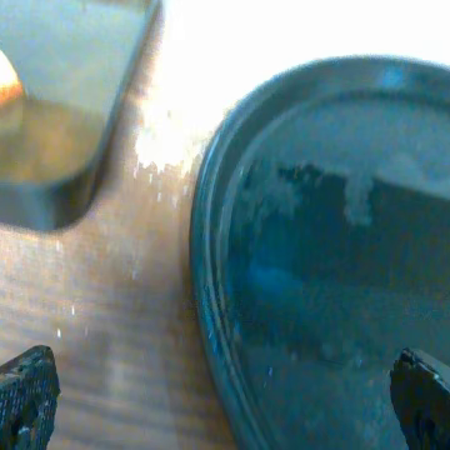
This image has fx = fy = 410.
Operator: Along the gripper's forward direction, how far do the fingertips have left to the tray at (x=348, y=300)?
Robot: roughly 3.5 inches
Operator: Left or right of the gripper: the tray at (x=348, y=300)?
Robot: right
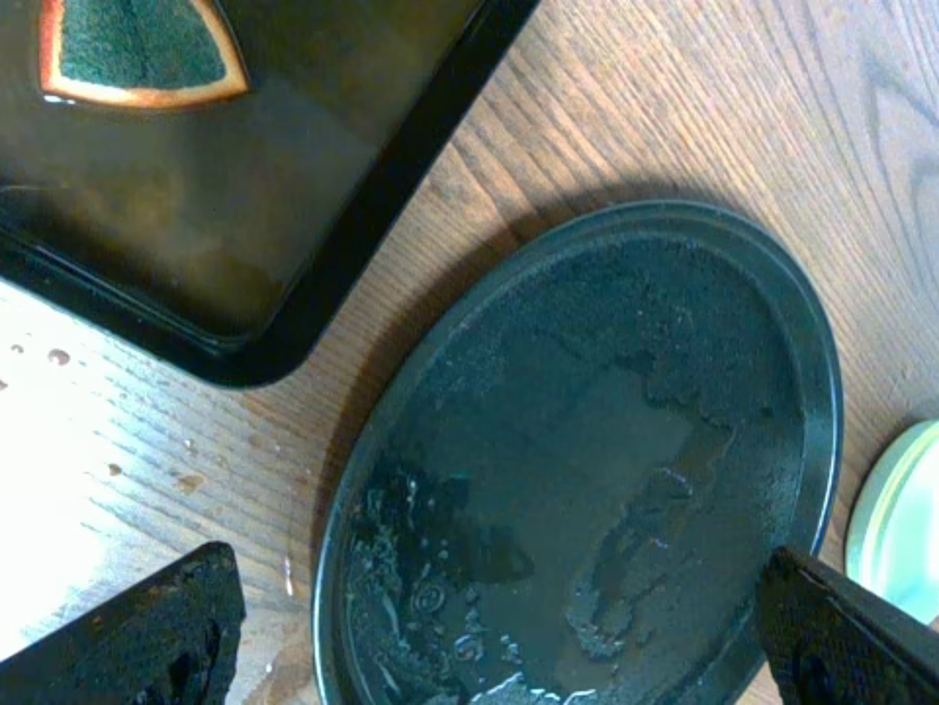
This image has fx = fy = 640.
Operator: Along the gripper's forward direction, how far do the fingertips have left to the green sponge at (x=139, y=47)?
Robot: roughly 5.2 inches
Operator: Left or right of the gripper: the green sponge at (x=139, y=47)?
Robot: left
